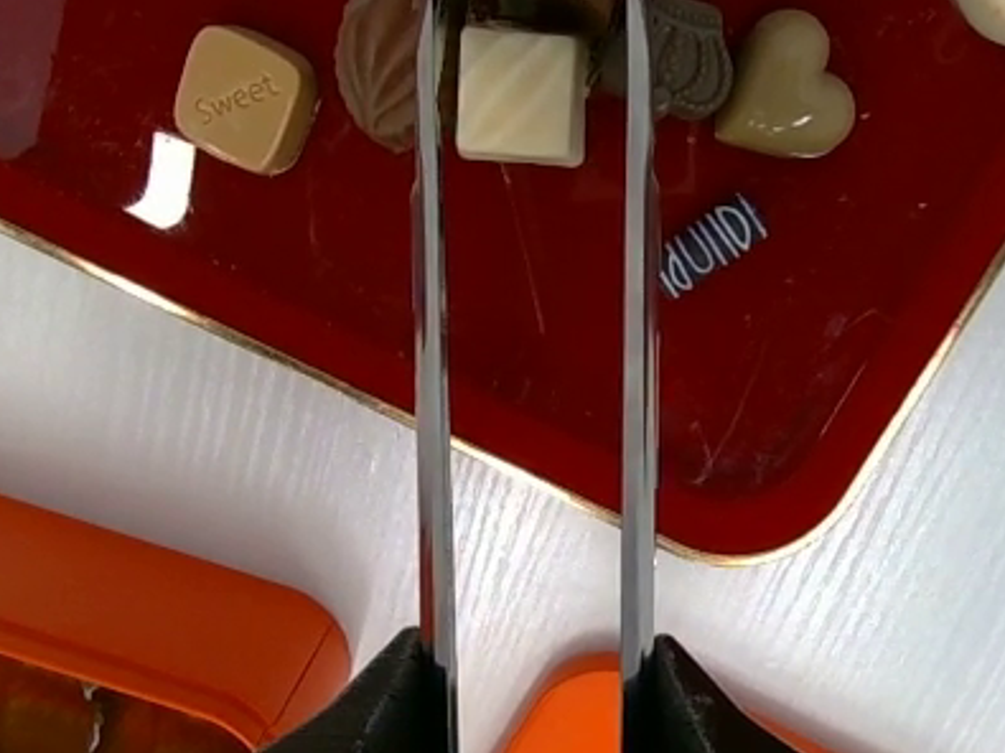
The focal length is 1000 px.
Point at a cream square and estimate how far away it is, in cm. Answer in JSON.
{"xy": [520, 85], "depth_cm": 19.8}
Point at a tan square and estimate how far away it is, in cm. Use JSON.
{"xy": [242, 108], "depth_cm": 20.6}
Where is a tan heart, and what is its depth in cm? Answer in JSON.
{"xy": [787, 108], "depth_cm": 20.1}
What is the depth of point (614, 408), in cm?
23.7
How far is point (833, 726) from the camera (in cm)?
26.7
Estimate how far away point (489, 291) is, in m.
0.228
